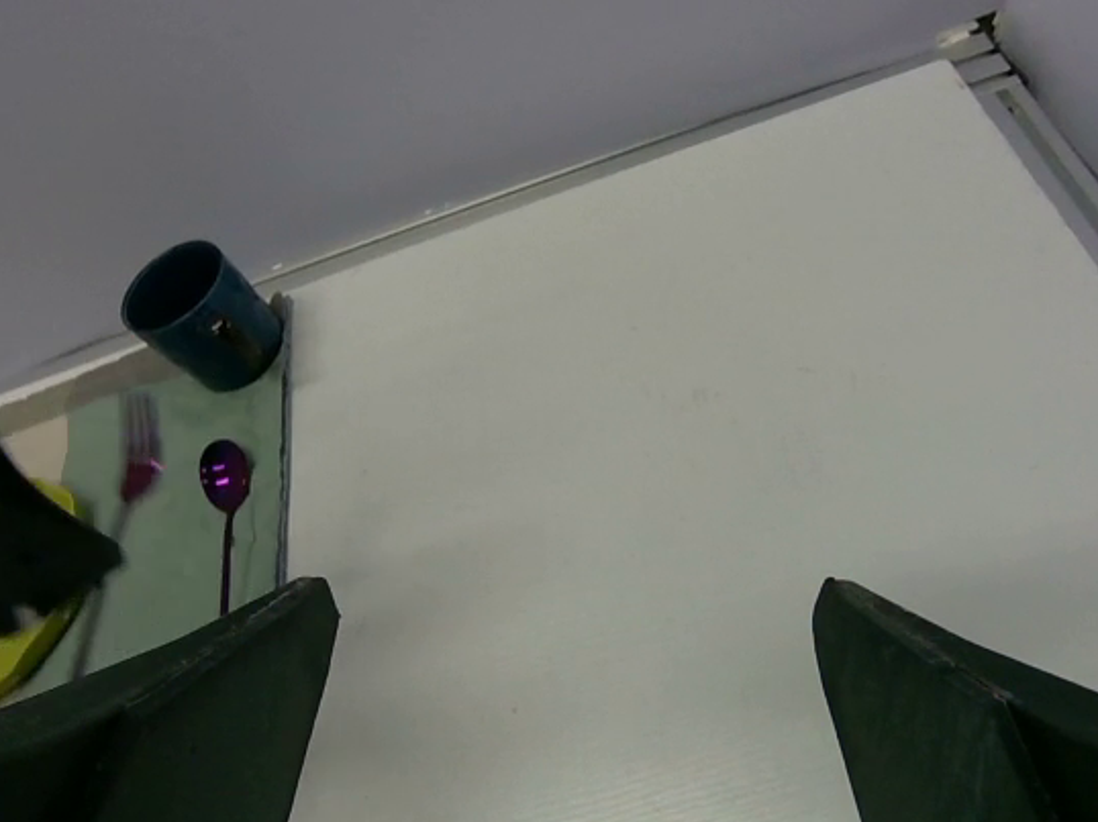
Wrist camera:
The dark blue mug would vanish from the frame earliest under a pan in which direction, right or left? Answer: Right.
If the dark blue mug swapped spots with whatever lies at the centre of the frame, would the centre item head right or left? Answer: Left.
